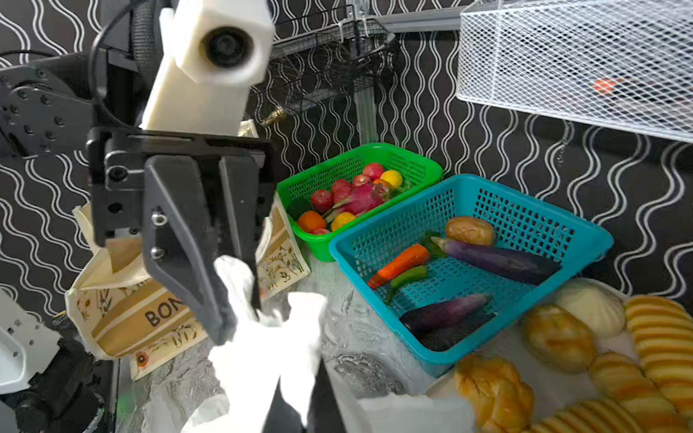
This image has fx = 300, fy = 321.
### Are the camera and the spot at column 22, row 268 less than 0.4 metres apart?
no

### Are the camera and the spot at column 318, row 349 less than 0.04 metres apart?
no

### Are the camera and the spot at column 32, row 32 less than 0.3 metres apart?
no

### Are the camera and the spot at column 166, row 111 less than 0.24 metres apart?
yes

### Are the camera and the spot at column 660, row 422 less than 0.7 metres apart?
yes

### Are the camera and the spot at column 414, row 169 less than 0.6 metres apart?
no

